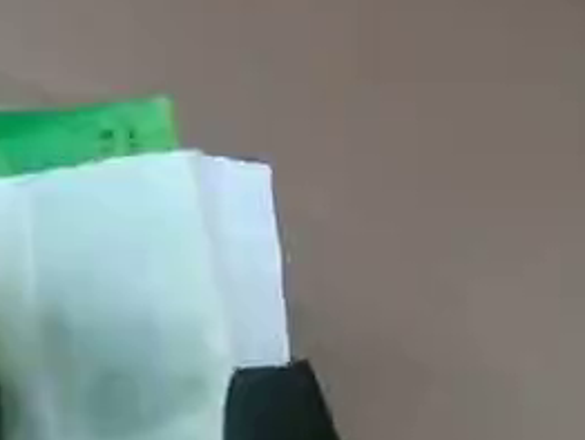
Question: What distance separates the surface at x=251, y=32 from the surface at x=503, y=72?
Answer: Around 7.6 cm

Question: What distance separates the surface at x=394, y=157 from the surface at x=217, y=83?
Answer: Around 5.4 cm

Question: What distance separates the surface at x=27, y=65 from the surface at x=387, y=273?
Answer: Around 11.2 cm

Question: Say the depth of the surface at x=503, y=72.
Answer: Around 25.6 cm

Question: Which one is closer up, the surface at x=27, y=65 or the surface at x=387, y=273?
Answer: The surface at x=27, y=65

Question: is the surface at x=217, y=83 further away than 16 cm from cam
Return a boolean.
Answer: True

Question: Camera distance of the surface at x=251, y=32?
Answer: Around 23.2 cm

